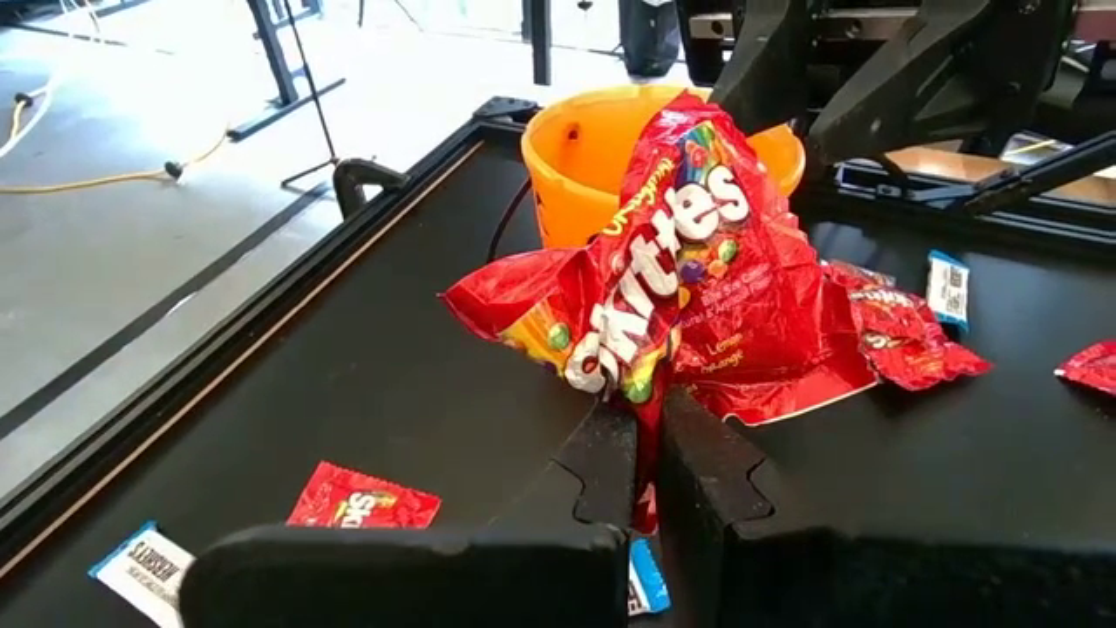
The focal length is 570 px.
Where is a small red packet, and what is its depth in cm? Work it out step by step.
Location: (363, 501)
Opposite edges: (301, 494), (437, 496)
Apparent size = sqrt((437 - 301)^2 + (496 - 494)^2) = 136 px
Real size ≈ 7.5 cm
Distance from the camera = focal length * real size / apparent size = 570 * 7.5 / 136 = 31.4 cm
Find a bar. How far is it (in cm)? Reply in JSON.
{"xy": [143, 562], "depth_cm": 29.1}
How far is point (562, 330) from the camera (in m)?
0.10
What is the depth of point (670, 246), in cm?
9.9
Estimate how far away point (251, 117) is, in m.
2.66
